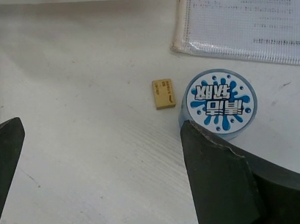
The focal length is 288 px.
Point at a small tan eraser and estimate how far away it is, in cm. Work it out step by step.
Location: (163, 94)
Edges: (161, 79), (165, 108)
Size in the image = sqrt((165 - 161)**2 + (108 - 79)**2) = 29 px
Physical size ~ 3.4 cm
Distance from the camera = focal length * physical size / size in the image = 288 * 3.4 / 29 = 33.8 cm
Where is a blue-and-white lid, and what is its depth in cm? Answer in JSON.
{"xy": [218, 102], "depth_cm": 25.7}
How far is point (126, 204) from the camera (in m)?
0.304
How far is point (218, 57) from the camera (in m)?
0.343
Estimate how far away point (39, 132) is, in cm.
34.4
